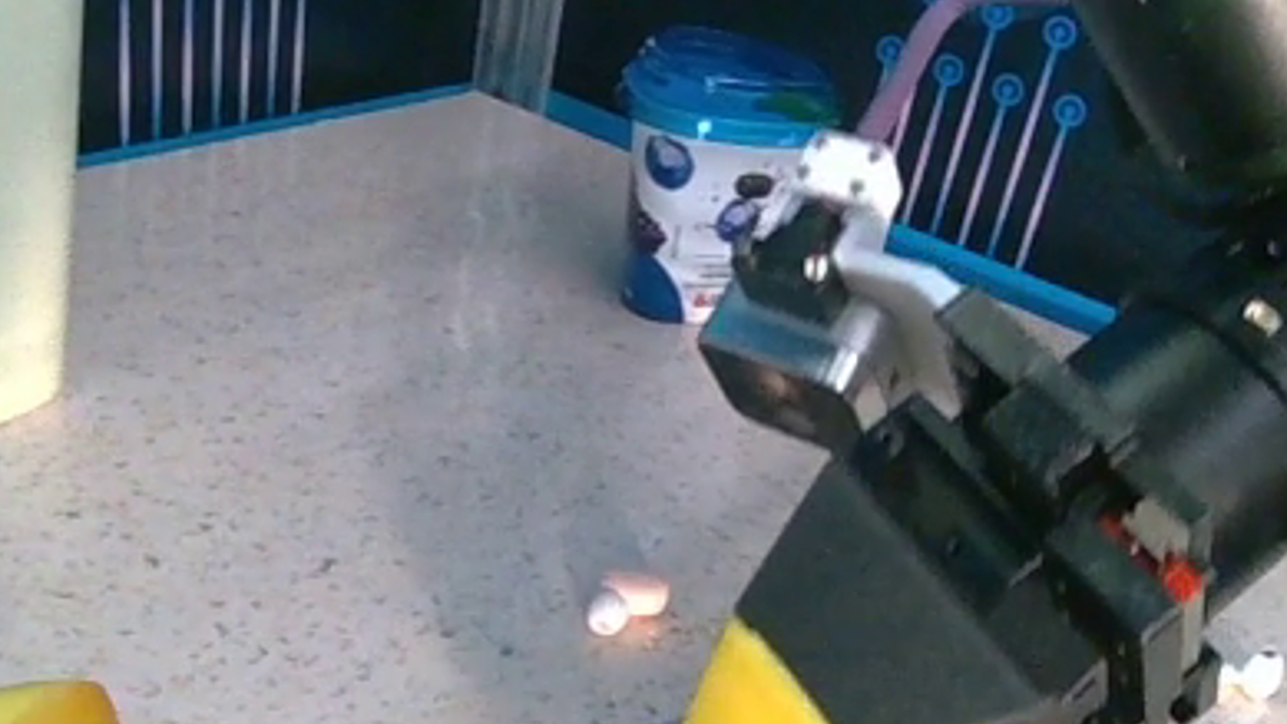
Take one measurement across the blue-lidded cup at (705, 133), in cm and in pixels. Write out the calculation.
Actual size ≈ 10.5 cm
Endpoints: (630, 248), (765, 44)
Apparent size = √((765 − 630)² + (248 − 44)²) = 245 px
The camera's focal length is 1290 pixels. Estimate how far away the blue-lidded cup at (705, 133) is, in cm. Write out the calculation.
Depth = focal length × actual size ÷ apparent size = 1290 × 10.5 ÷ 245 = 55.3 cm
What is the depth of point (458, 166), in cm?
68.4
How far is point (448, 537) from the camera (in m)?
0.396
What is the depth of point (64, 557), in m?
0.351
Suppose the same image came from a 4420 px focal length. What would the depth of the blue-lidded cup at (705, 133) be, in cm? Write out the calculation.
Depth = focal length × actual size ÷ apparent size = 4420 × 10.5 ÷ 245 = 189.4 cm
